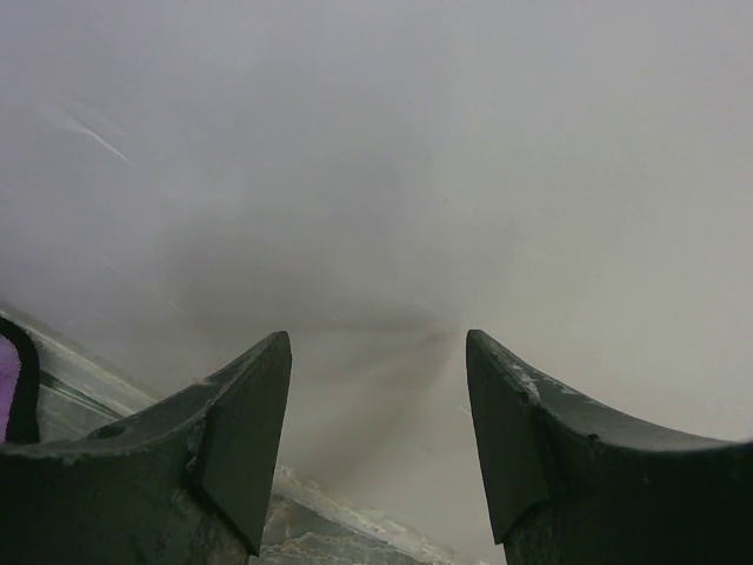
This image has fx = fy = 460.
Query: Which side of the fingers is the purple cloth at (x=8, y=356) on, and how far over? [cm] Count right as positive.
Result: -16
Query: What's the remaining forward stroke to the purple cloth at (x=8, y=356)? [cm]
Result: 2
